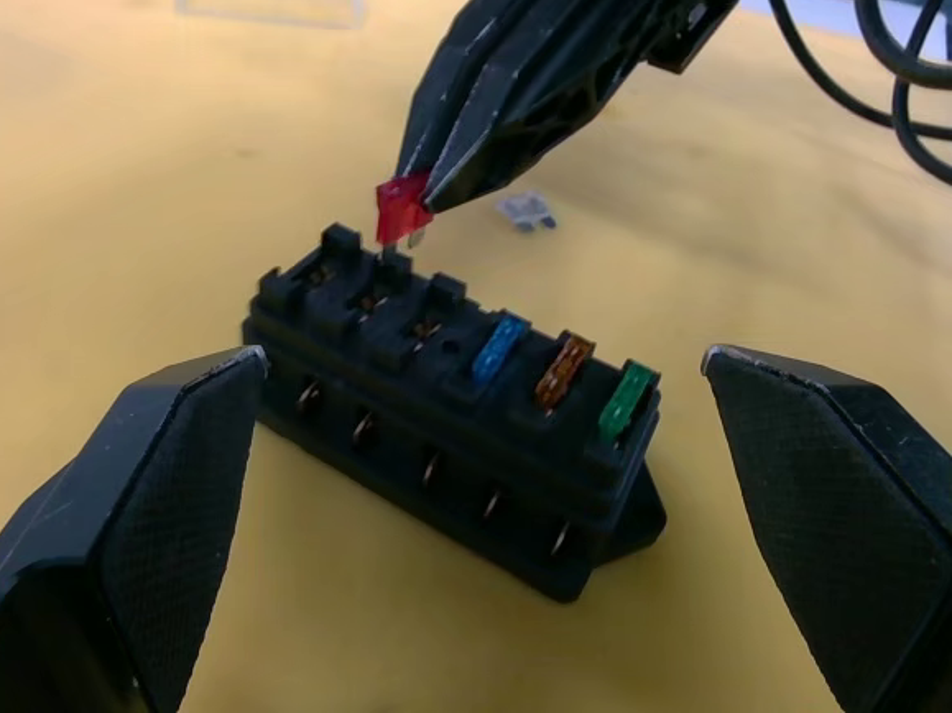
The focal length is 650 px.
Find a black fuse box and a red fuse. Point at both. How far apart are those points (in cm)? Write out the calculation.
Black fuse box: pixel (449, 424), depth ≈ 13.4 cm
Red fuse: pixel (402, 207), depth ≈ 13.5 cm
Gap in the image plane ≈ 4.6 cm
Depth gap = 13.5 − 13.4 = 0.1 cm
Straight-line distance = √(gap in the image plane² + depth gap²) = √(4.6² + 0.1²) = 4.6 cm
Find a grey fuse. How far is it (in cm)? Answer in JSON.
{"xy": [525, 216], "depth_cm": 24.3}
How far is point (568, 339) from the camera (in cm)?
14.0
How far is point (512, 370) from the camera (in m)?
0.141
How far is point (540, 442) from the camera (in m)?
0.129
